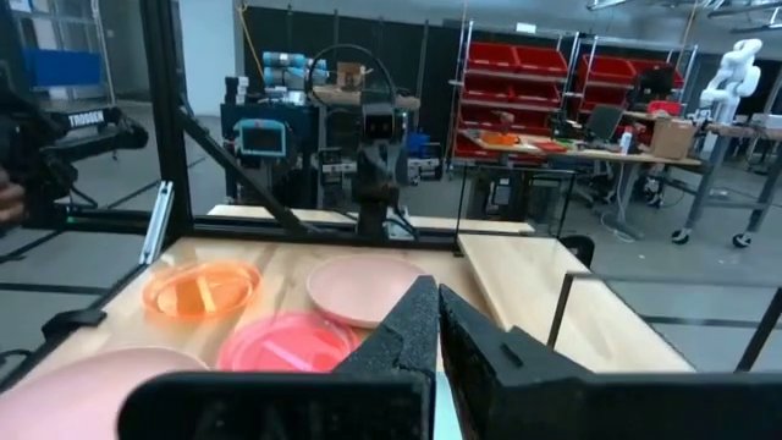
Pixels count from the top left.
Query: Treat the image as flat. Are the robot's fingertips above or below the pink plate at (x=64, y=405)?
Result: above
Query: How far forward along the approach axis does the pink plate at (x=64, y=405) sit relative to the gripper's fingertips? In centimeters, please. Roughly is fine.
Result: 19 centimeters
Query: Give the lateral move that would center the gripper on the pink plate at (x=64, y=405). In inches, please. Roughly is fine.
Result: 13 inches to the left
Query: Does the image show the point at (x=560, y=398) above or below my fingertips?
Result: below
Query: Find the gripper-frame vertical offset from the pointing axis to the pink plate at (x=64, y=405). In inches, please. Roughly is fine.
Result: 9 inches down
